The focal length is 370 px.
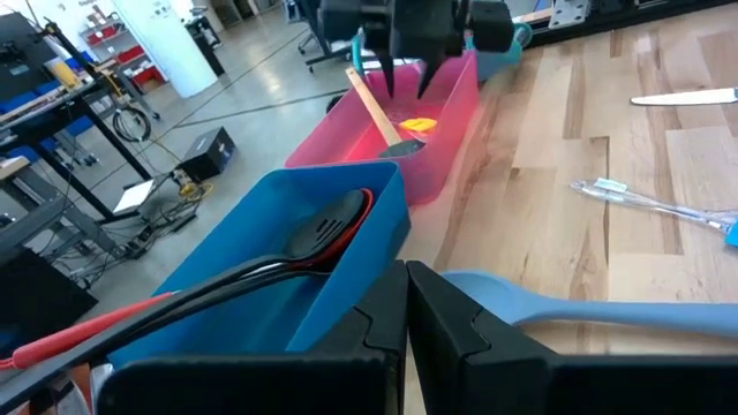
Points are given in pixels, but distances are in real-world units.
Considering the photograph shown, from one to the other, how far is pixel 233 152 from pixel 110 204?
117.2 cm

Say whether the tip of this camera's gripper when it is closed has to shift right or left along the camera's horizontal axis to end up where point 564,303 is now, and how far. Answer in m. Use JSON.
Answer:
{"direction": "right", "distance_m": 0.114}

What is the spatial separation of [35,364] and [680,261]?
1.550 ft

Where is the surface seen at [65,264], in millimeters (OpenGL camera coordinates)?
(-2074, -362, -2493)

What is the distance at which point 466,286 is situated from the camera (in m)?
0.281

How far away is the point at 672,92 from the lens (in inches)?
15.04

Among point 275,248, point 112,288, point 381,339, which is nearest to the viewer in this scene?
point 381,339

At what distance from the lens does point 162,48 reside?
4.900 metres

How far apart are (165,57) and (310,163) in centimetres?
561.0

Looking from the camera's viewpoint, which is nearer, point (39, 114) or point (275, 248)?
point (275, 248)

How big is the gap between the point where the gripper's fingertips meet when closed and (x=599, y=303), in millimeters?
184

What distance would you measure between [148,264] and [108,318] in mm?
2434

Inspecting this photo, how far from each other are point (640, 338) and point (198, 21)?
645.3 cm

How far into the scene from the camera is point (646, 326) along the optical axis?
22.4cm

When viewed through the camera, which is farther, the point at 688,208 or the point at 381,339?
the point at 688,208

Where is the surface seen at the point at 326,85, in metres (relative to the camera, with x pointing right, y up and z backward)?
(-0.440, 1.210, -3.609)

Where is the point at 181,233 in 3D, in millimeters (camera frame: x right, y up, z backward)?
(-1306, -154, -2545)

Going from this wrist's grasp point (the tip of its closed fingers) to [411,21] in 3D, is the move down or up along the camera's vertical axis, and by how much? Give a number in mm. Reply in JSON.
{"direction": "up", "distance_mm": 170}

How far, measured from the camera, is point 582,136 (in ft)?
1.256

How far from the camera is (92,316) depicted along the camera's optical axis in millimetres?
2164

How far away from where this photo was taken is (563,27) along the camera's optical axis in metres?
0.558

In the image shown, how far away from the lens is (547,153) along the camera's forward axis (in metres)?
0.385

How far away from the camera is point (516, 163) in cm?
39.3

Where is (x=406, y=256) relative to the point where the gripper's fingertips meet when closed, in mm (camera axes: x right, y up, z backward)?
(22, -24, -242)

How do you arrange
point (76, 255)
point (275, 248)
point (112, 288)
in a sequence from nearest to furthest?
point (275, 248)
point (112, 288)
point (76, 255)

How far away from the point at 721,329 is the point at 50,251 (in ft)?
10.783

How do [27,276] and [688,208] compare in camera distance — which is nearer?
[688,208]
